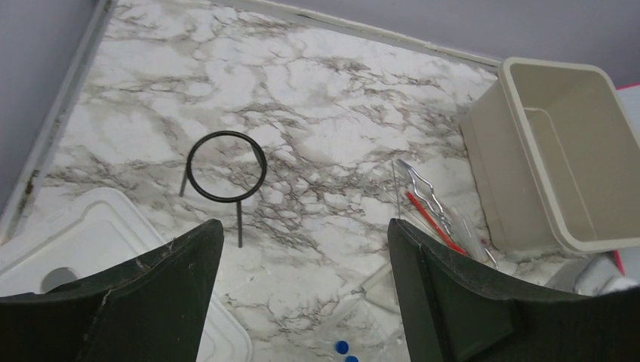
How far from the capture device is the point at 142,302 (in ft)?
0.26

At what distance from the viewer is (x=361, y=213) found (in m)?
0.49

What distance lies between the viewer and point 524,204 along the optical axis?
0.45 metres

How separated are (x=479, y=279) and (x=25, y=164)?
550 millimetres

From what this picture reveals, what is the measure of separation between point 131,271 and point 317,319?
377mm

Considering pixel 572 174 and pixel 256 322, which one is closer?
pixel 256 322

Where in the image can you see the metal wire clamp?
(426, 198)

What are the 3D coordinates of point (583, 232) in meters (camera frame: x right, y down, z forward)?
(0.441, 0.081, 0.547)

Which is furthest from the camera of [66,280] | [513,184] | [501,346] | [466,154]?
[466,154]

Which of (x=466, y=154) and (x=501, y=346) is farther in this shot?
(x=466, y=154)

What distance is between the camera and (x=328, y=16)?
623 millimetres

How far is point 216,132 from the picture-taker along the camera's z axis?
19.10 inches

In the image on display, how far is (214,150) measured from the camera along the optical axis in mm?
475

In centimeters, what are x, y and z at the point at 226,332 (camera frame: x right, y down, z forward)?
(-11.4, 17.4, 38.4)

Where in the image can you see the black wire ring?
(238, 218)

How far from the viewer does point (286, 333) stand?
412 mm

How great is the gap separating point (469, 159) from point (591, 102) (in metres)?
0.21

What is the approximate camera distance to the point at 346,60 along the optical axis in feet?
1.95

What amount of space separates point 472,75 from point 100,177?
0.68m
